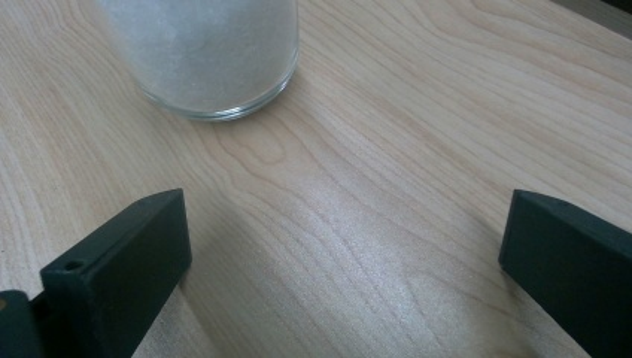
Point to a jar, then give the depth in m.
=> (x=212, y=51), 0.116 metres
